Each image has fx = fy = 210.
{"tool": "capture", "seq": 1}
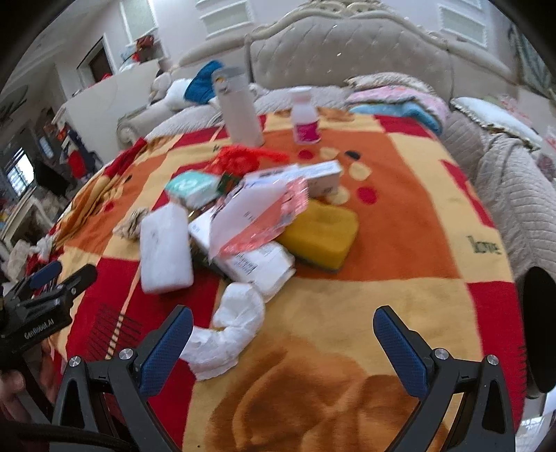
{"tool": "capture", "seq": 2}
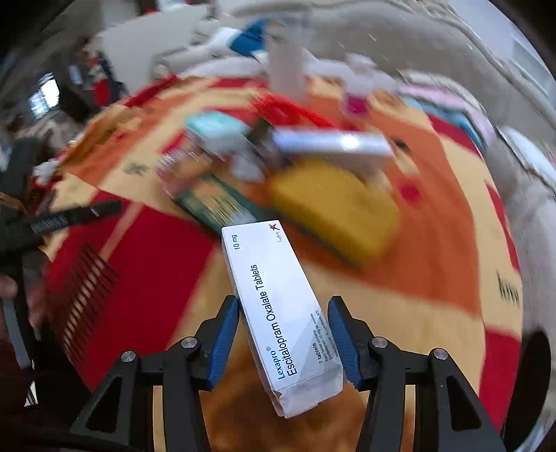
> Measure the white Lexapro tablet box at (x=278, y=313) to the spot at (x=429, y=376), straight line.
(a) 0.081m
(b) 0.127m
a
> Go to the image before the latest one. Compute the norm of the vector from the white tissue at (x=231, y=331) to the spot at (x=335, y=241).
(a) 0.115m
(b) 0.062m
a
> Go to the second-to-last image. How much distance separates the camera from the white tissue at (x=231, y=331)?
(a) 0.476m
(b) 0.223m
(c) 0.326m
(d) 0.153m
d
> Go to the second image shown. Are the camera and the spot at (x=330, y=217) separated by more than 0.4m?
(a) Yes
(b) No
b
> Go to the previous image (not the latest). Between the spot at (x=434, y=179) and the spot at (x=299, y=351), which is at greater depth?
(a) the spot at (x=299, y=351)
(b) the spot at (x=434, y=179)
b
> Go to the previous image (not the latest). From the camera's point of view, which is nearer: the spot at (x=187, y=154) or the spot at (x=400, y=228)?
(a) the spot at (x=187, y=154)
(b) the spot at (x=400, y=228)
b
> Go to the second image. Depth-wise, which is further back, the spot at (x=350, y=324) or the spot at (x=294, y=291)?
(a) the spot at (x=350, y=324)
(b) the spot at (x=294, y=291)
b
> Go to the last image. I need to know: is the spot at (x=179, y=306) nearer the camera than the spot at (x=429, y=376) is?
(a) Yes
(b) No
b
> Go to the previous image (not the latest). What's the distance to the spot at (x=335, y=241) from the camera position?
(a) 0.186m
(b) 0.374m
a
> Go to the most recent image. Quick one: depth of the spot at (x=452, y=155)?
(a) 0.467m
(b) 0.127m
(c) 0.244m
c
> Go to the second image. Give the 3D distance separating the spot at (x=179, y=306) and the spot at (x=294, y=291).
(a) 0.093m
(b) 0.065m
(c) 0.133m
a
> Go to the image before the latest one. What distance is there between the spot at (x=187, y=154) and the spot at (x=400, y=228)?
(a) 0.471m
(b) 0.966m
a
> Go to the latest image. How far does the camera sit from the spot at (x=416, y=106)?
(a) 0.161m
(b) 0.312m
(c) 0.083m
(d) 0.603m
d
